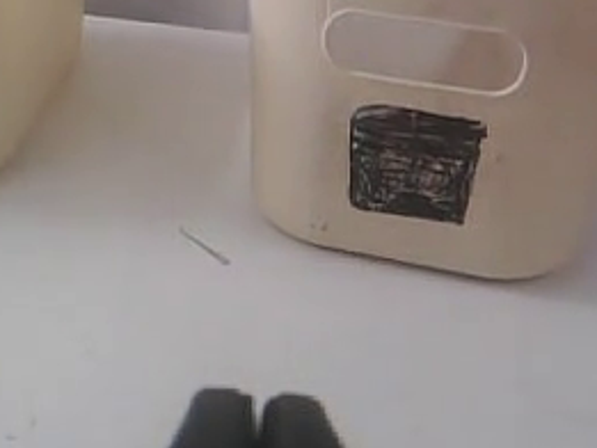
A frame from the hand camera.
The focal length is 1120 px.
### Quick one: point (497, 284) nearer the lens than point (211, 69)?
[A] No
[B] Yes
B

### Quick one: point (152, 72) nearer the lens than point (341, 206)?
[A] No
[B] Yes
A

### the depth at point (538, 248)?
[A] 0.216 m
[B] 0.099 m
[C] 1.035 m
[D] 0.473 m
D

